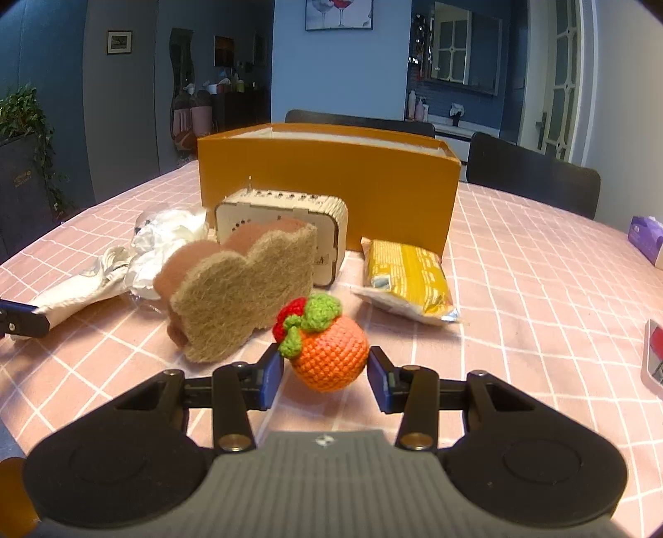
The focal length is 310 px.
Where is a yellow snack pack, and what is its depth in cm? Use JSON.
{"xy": [408, 277], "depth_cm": 24.2}
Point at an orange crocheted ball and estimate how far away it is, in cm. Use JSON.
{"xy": [333, 353], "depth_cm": 12.2}
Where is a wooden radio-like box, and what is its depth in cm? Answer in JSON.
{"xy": [330, 234], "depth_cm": 24.7}
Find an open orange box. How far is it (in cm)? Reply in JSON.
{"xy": [331, 186], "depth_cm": 30.6}
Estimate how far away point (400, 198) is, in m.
0.29
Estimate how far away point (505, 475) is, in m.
0.04
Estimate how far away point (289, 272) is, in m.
0.22
